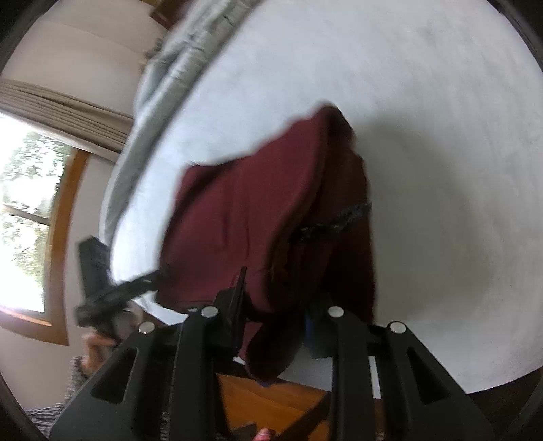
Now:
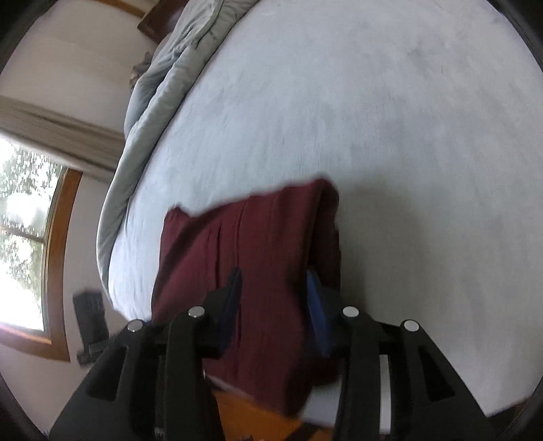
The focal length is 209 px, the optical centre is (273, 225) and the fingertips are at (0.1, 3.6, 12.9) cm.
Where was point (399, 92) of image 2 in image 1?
[413, 58]
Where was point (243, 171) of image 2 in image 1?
[265, 131]
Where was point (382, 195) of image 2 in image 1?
[403, 133]
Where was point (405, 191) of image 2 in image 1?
[424, 130]
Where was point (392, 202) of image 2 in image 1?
[413, 140]
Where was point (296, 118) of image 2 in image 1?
[318, 81]
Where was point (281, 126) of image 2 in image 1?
[303, 90]
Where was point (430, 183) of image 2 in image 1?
[447, 125]
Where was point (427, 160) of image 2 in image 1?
[442, 107]
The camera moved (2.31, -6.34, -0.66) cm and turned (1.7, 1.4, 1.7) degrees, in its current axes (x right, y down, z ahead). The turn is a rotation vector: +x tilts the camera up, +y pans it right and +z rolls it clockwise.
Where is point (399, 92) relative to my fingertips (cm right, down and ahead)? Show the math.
Match in image 1: (413, 58)
Lens distortion: too large to triangulate
Estimated depth ≈ 18.4 cm
Right of the camera ≈ 15.8 cm
Down from the camera ≈ -16.5 cm
Offset = (right, down, depth) - fingertips = (15.8, -16.5, 18.4) - (0.1, 3.6, 12.9) = (15.7, -20.1, 5.5) cm
If I closed now, would that point be between the fingertips? no
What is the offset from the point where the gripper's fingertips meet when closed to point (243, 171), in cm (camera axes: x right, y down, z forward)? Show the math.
Match in image 1: (265, 131)
Lens distortion: too large to triangulate
Estimated depth ≈ 33.0 cm
Right of the camera ≈ -4.8 cm
Down from the camera ≈ -8.8 cm
Offset = (right, down, depth) - fingertips = (-4.8, -8.8, 33.0) - (0.1, 3.6, 12.9) = (-4.9, -12.4, 20.1) cm
If I closed now, would that point be between the fingertips? no
